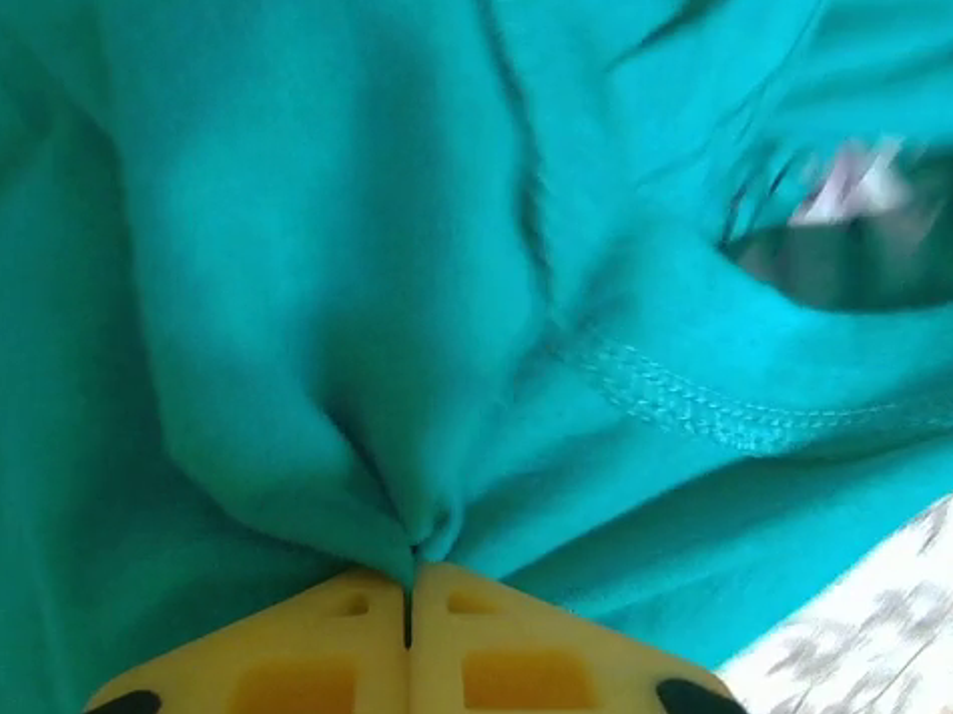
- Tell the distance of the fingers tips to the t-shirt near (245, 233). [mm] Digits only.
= 53
